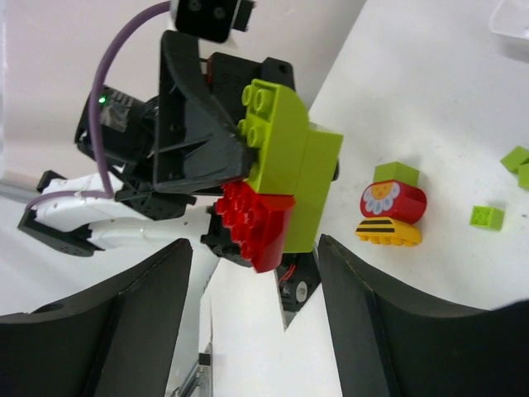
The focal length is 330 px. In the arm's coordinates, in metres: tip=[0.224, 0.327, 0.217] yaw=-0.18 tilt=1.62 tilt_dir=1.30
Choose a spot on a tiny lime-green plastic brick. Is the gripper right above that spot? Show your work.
Tiny lime-green plastic brick: pixel (485, 217)
Spot straight below the gripper: (254, 243)
Error right in the picture ≈ 0.022 m
Error up in the picture ≈ 0.071 m
Picture right, in the arm's axes = (cos(yaw), sin(yaw)) = (cos(-0.18), sin(-0.18)) = (0.984, -0.179)
Picture up, in the arm's axes = (-sin(yaw), cos(yaw)) = (0.179, 0.984)
Move = error right × picture right + error up × picture up = 0.022 × (0.984, -0.179) + 0.071 × (0.179, 0.984) = (0.034, 0.066) m
Goal = tip + move = (0.224, 0.327) + (0.034, 0.066) = (0.258, 0.393) m
Distance to move = √(0.034² + 0.066²) = 0.074 m
Lined up (within 0.02 m)? 0.074 ≥ 0.02, so no
